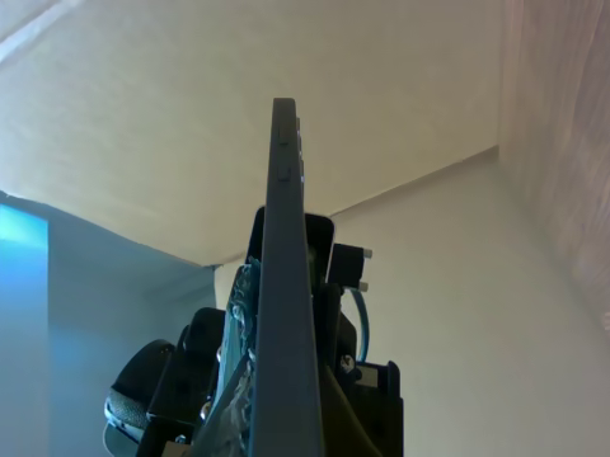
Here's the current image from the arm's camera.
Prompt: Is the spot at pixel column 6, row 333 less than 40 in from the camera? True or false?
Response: false

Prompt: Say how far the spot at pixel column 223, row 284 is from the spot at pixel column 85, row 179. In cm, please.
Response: Roughly 63.3 cm.

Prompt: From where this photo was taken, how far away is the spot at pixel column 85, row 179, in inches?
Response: About 25.7 in.

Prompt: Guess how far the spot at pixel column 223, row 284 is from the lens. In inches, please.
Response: 48.2 in, roughly.

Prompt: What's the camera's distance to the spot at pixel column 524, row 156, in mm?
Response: I'd estimate 753 mm.

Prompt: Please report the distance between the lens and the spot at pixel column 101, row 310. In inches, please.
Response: I'd estimate 129.7 in.

